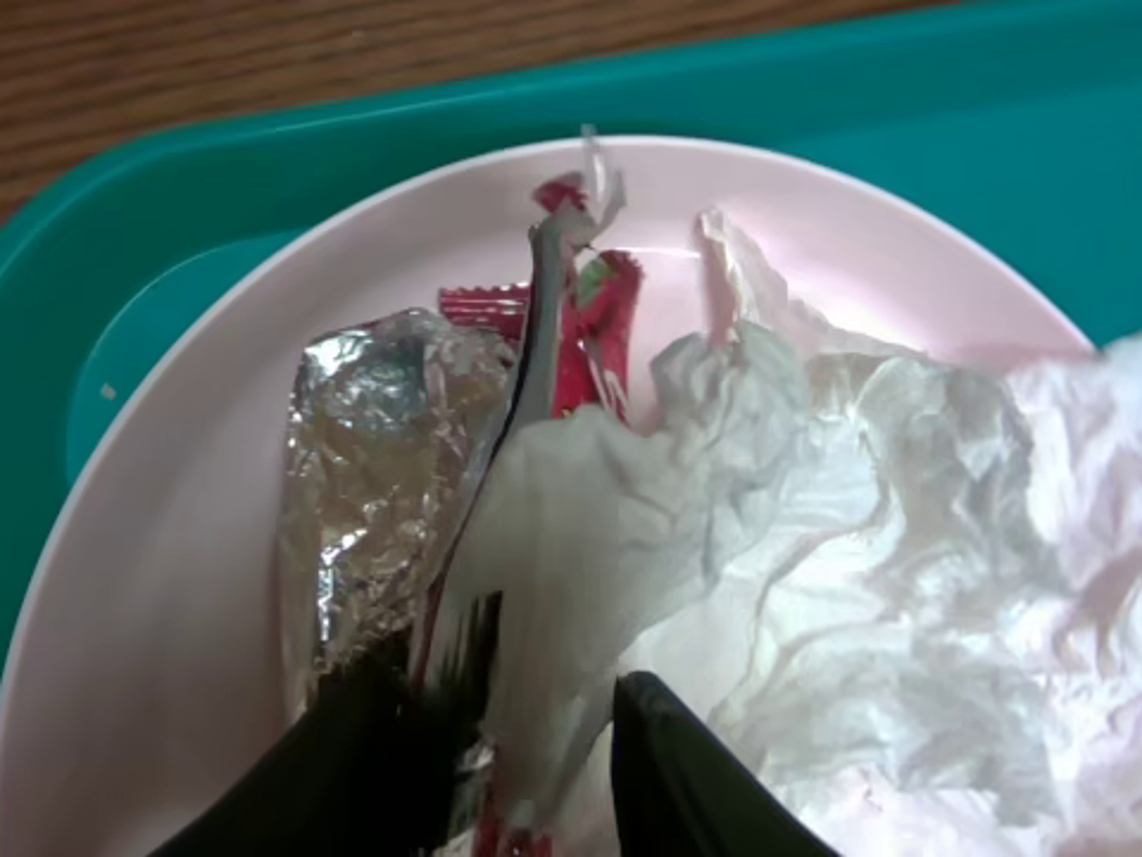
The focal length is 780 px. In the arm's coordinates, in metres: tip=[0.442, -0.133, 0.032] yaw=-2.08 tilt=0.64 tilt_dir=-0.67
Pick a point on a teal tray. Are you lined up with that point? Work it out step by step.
Teal tray: pixel (1057, 120)
Where the gripper would land if it went straight down: (499, 704)
Offset right in the picture ~ 0.115 m
Offset up in the picture ~ 0.106 m
Picture right, in the arm's axes = (cos(yaw), sin(yaw)) = (cos(-2.08), sin(-2.08)) = (-0.487, -0.873)
Picture up, in the arm's axes = (-sin(yaw), cos(yaw)) = (0.873, -0.487)
Move = offset right * picture right + offset up * picture up = 0.115 * (-0.487, -0.873) + 0.106 * (0.873, -0.487) = (0.037, -0.152) m
Goal = tip + move = (0.442, -0.133) + (0.037, -0.152) = (0.479, -0.285) m
Distance to move = sqrt(0.037**2 + (-0.152)**2) = 0.156 m
Lined up (within 0.02 m)? 0.156 >= 0.02, so no
